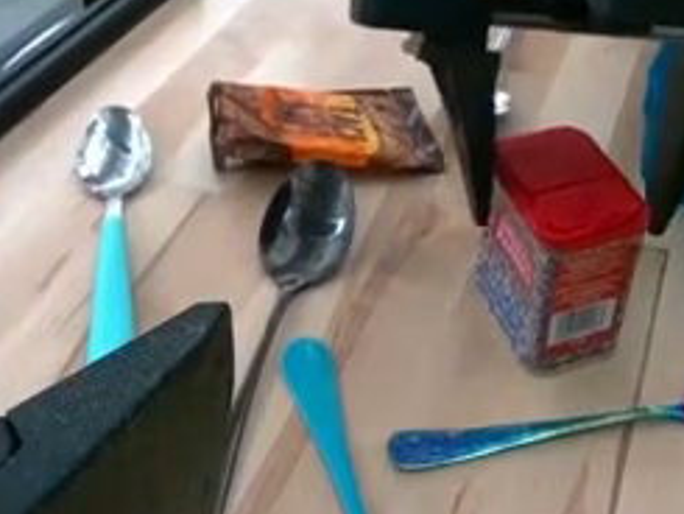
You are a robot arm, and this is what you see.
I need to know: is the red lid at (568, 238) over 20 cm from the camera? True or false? True
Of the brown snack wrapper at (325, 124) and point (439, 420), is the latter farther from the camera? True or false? False
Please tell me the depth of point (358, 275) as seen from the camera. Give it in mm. Approx. 430 mm
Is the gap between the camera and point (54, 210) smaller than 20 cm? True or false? False
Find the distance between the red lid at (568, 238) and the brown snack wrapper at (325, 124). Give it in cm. Approx. 19.3 cm
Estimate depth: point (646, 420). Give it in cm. Approx. 36.7 cm
